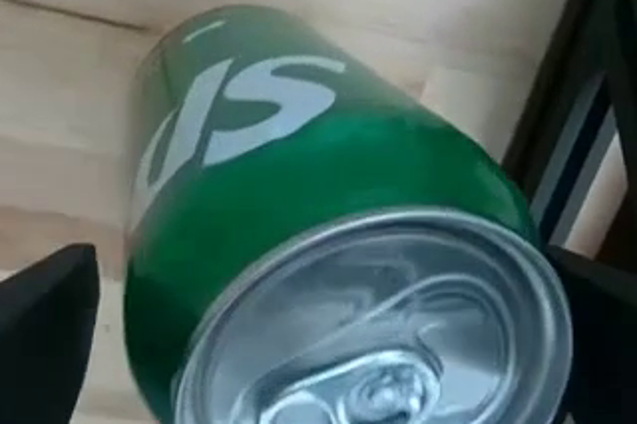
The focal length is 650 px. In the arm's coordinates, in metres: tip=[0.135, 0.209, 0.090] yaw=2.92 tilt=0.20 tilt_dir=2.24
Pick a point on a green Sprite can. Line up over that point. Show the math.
Green Sprite can: pixel (347, 323)
Going straight down, the gripper lands at: (327, 277)
Error right in the image ≈ -0.005 m (as if seen from straight overhead; perspective puts the point's pixel right of the landing spot)
Error up in the image ≈ 0.015 m (as if seen from straight overhead; perspective puts the point's pixel below the landing spot)
Image right, in the arm's axes = (cos(yaw), sin(yaw)) = (cos(2.92), sin(2.92)) = (-0.976, 0.220)
Image up, in the arm's axes = (-sin(yaw), cos(yaw)) = (-0.220, -0.976)
Move = error right × image right + error up × image up = -0.005 × (-0.976, 0.220) + 0.015 × (-0.220, -0.976) = (0.002, -0.016) m
Target = tip + move = (0.135, 0.209) + (0.002, -0.016) = (0.137, 0.193) m
Length of the move = √(0.002² + (-0.016)²) = 0.016 m
Lined up to begin with (within 0.02 m)? 0.016 < 0.02, so yes
